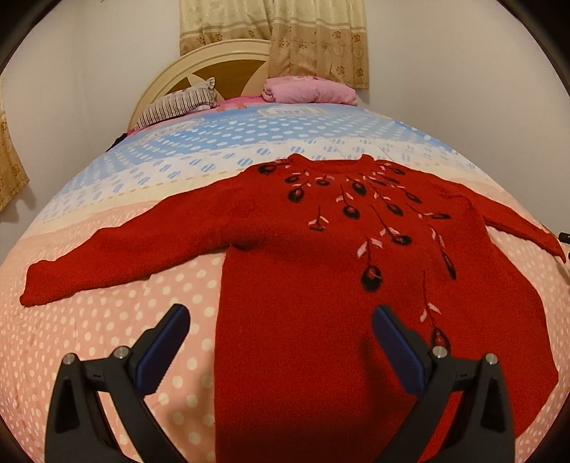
**Question:** how much deeper in the frame is the point at (362,73) than the point at (328,159)
**Answer:** 89.9 centimetres

**Question:** How far is the point at (288,271) to the point at (362,73)?
**Answer:** 195.6 centimetres

**Question:** Please tell me whether the point at (400,192) or the point at (323,425) is farther from the camera.
**Answer:** The point at (400,192)

**Question:** camera distance: the point at (319,241) less than the point at (122,227)? Reply YES or NO.
**Answer:** YES

